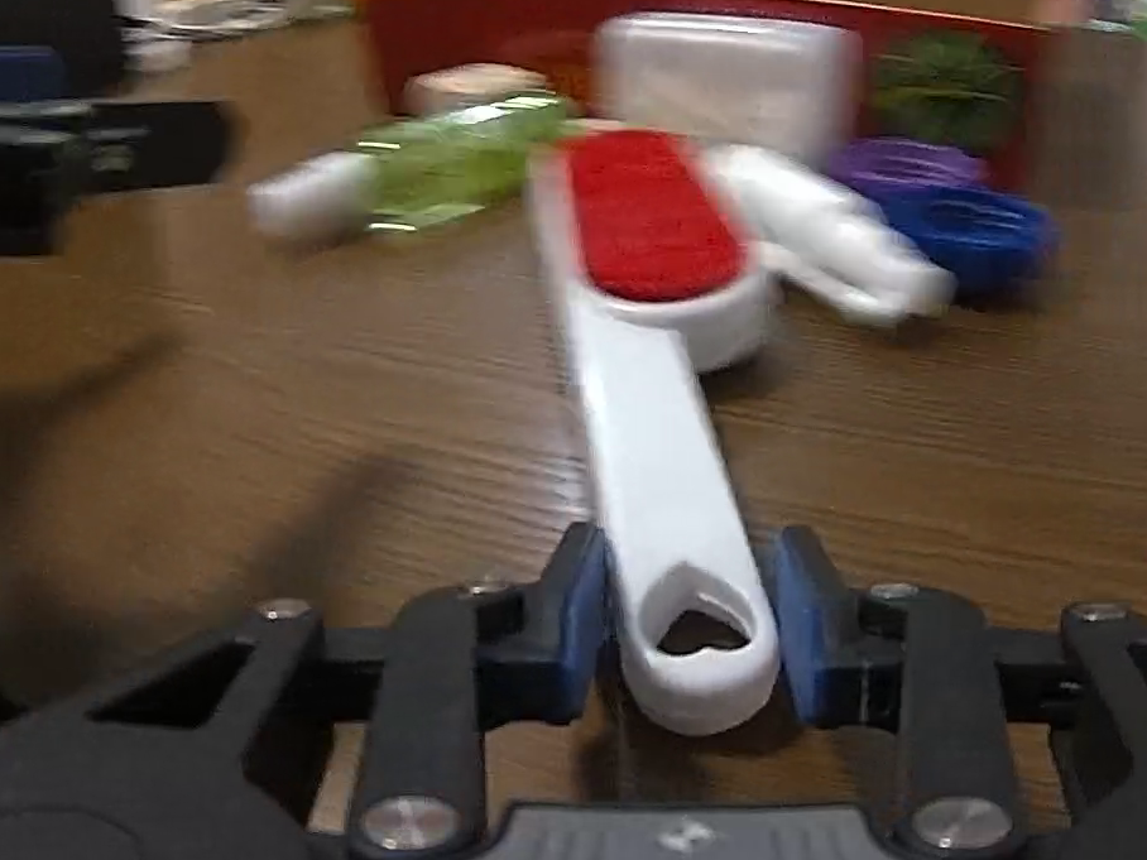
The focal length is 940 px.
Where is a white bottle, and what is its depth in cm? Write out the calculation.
Position in the image: (824, 239)
Edge pixels: (791, 281), (850, 190)
Apparent span = √((850 − 791)² + (281 − 190)²) = 108 px
Actual span ≈ 3.4 cm
Distance = focal length × actual span ÷ apparent span = 940 × 3.4 ÷ 108 = 29.6 cm
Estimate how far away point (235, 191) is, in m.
0.38
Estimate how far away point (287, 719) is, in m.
0.07
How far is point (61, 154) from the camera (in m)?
0.14
